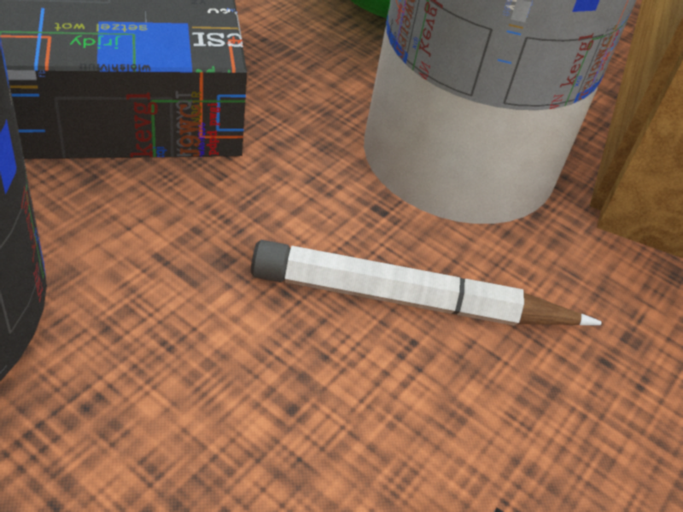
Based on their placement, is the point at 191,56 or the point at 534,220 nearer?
the point at 191,56

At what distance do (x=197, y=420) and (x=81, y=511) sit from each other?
3.0cm

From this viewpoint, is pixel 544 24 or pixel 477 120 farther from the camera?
pixel 477 120

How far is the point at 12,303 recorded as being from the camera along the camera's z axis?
163mm

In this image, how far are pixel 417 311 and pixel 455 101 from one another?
5.4 cm

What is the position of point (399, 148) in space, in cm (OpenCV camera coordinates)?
(1.6, -3.0, 22.4)

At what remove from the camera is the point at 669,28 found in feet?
0.697

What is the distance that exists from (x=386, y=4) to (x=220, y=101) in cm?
8.4

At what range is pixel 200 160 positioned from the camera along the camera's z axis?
9.19 inches

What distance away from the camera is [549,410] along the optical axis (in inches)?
7.49

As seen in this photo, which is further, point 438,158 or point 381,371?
point 438,158

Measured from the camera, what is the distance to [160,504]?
162 mm

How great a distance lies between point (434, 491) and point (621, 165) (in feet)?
0.366

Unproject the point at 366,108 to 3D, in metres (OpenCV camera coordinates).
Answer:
(0.008, -0.047, 0.261)

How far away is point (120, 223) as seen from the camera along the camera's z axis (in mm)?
212

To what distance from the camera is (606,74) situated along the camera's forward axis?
0.965ft

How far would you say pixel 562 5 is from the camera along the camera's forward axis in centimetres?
18.1

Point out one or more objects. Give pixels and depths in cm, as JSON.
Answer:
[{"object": "pencil", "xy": [407, 286], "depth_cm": 20.0}]
